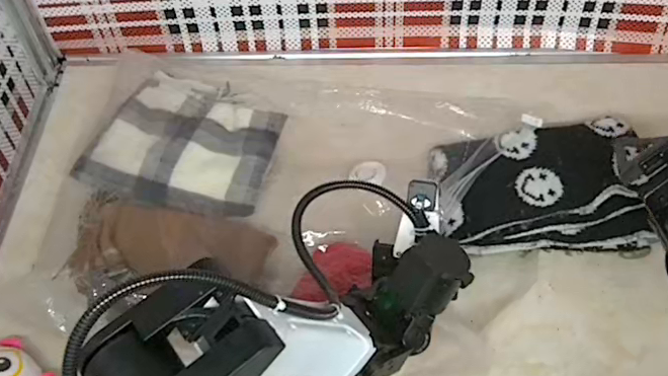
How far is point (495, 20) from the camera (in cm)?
125.9
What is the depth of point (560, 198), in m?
0.989
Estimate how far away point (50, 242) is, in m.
0.956
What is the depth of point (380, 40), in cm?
128.3
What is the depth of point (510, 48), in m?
1.283
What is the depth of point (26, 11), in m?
1.160
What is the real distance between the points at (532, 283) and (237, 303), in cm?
51.7
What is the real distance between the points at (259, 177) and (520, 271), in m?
0.375
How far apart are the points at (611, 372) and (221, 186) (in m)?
0.554
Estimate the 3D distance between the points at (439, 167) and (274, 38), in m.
0.421
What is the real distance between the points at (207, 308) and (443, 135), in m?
0.608
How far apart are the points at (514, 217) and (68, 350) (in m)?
0.624
